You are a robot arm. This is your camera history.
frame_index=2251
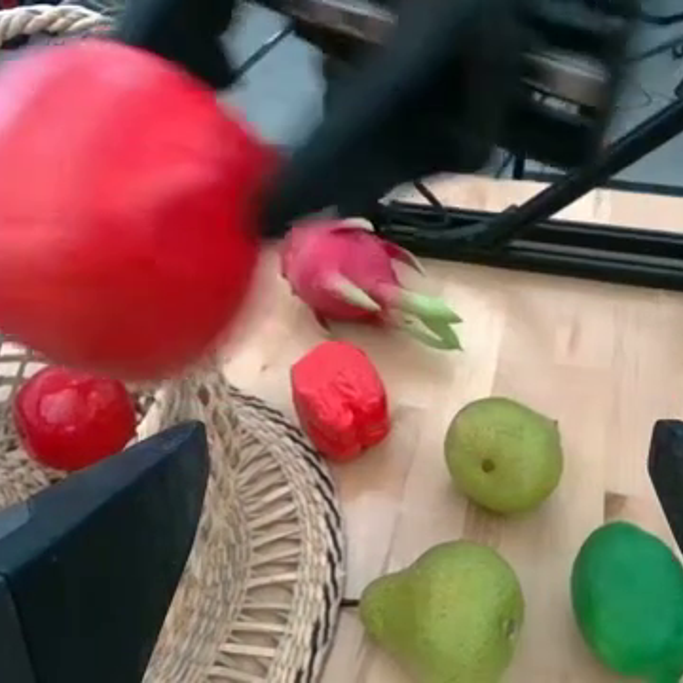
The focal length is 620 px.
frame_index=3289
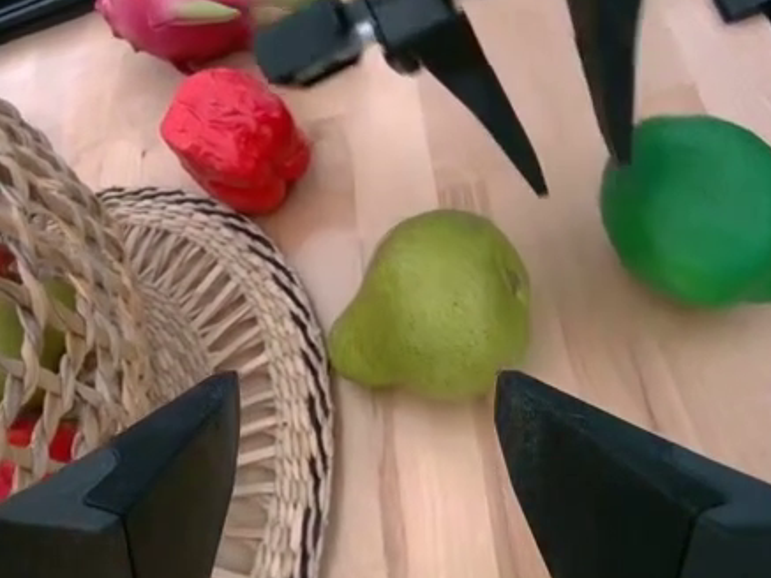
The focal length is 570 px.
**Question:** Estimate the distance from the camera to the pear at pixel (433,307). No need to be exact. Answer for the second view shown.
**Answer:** About 218 mm.

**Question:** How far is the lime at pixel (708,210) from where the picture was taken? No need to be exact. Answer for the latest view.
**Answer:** About 212 mm.

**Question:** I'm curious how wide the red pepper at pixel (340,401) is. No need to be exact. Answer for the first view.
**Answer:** About 66 mm.

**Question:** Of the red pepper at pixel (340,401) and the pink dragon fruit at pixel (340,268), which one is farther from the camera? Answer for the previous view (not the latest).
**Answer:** The pink dragon fruit.

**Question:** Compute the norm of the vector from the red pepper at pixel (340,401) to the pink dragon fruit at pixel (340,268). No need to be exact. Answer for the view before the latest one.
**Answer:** About 140 mm.

